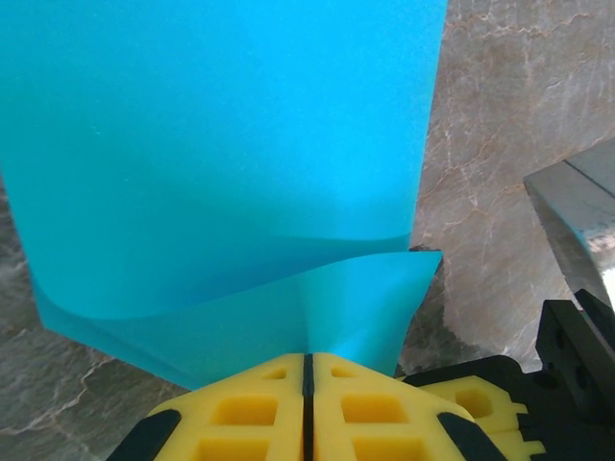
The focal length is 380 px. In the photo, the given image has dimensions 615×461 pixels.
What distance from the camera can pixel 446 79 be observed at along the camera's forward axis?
4.23 inches

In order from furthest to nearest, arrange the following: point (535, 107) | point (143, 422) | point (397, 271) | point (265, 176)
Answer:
point (535, 107) > point (397, 271) > point (265, 176) > point (143, 422)

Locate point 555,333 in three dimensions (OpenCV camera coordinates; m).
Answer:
(0.084, 0.034, 0.124)

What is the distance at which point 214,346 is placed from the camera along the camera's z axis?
0.082 metres

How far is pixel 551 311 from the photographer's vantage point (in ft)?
0.422

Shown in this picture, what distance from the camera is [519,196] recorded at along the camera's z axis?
0.484 ft

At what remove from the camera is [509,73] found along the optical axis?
123mm

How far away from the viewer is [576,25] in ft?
0.445

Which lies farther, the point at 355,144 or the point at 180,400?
the point at 355,144

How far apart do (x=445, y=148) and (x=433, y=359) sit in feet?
0.271

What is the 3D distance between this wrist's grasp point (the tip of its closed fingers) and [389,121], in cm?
6.7

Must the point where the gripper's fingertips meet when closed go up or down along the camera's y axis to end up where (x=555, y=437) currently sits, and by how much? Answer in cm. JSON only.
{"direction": "down", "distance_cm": 1.8}

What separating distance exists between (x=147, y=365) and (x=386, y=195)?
71 millimetres

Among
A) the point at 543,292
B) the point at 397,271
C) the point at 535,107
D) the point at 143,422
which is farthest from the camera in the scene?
the point at 543,292

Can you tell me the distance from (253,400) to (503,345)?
0.500 feet

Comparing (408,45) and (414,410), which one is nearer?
(414,410)

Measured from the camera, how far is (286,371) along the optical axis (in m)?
0.080

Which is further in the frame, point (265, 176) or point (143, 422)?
point (265, 176)

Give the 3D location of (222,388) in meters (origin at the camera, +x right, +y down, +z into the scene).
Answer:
(-0.015, 0.030, 0.072)

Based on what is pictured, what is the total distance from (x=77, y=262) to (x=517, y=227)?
15.5 cm

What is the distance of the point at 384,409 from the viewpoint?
7.0 cm

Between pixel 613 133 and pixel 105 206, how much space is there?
0.720ft

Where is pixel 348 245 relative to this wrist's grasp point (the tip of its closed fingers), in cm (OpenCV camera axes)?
(1.0, -3.1, 0.3)

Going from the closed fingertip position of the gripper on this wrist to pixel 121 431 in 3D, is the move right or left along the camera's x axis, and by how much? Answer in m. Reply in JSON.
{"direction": "left", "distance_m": 0.041}

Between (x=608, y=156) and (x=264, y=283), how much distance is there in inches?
3.17

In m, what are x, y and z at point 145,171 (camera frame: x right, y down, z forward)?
(-0.028, -0.011, 0.066)

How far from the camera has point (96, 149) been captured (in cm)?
6.2
